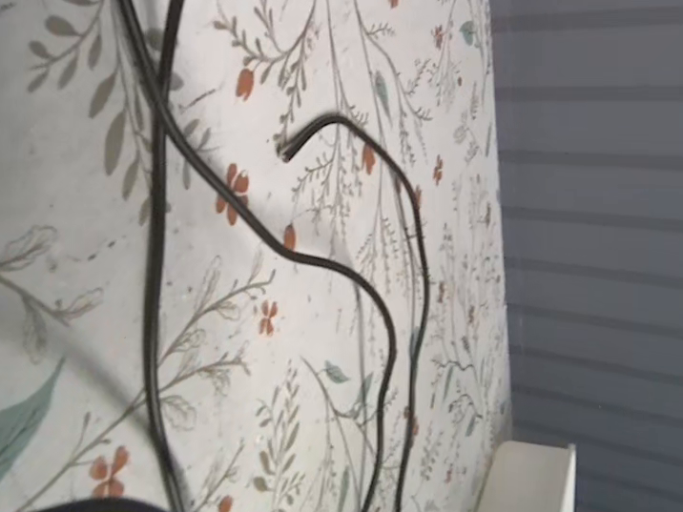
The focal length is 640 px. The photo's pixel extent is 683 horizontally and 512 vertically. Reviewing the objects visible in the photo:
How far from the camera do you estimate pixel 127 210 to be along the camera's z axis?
0.485 feet

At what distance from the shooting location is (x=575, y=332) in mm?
671

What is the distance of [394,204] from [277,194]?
0.379 feet

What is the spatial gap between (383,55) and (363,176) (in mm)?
53

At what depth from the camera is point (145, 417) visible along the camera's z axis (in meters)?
0.163

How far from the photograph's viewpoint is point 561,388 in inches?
28.49

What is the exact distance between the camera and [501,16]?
20.01 inches

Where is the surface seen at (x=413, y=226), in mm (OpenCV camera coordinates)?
(37, -16, 348)

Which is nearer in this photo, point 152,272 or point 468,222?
point 152,272

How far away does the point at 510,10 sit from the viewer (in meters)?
0.503

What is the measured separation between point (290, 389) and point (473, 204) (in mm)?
270

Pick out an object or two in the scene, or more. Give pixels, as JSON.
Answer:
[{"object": "cord", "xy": [160, 233]}]

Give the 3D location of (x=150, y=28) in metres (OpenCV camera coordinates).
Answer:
(-0.047, -0.052, 0.148)

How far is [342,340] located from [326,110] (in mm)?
92

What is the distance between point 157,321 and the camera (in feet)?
0.536

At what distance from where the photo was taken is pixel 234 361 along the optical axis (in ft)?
0.650

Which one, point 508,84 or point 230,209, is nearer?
point 230,209

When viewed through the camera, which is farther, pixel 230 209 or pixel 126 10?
pixel 230 209
